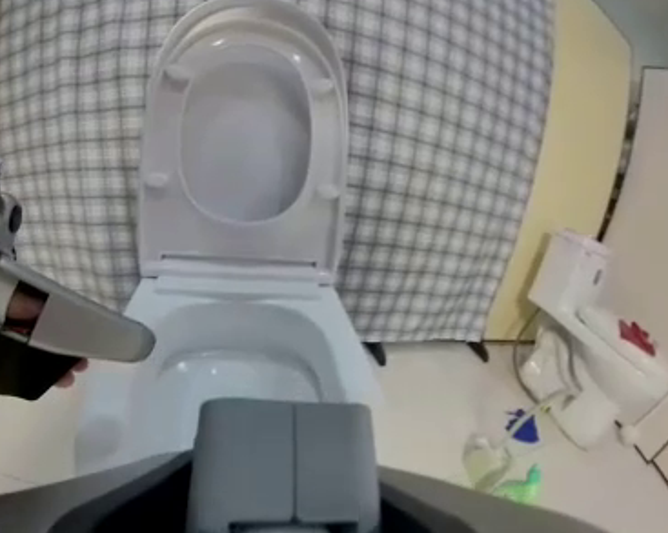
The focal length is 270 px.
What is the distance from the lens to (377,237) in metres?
0.90

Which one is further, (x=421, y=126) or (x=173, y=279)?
(x=421, y=126)

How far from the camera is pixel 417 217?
3.006 feet

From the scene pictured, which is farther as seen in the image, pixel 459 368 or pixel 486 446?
pixel 459 368

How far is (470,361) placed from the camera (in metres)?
1.21

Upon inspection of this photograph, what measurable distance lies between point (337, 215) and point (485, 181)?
2.286 feet

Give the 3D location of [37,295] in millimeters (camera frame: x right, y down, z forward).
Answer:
(-124, 6, 73)

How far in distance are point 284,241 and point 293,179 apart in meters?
0.13

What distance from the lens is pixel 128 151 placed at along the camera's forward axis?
0.60 metres

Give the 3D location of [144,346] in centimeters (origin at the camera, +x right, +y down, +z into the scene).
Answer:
(-11.0, 4.5, 13.0)

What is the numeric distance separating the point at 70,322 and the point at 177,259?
16.09 inches

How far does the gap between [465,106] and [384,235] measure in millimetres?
483

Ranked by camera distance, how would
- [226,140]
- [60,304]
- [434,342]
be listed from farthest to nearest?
[434,342]
[226,140]
[60,304]

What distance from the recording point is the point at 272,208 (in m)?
0.54

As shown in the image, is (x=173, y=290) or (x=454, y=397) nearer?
(x=173, y=290)

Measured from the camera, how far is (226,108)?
47.1cm

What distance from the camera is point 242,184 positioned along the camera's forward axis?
0.51m

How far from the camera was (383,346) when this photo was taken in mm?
1154

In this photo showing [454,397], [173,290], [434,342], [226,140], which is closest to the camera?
[173,290]

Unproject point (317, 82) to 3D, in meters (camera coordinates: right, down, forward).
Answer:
(-0.014, -0.322, 0.457)

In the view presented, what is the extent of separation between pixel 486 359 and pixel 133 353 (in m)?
1.44

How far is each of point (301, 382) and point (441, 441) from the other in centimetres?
59.3

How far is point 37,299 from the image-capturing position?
0.07 m
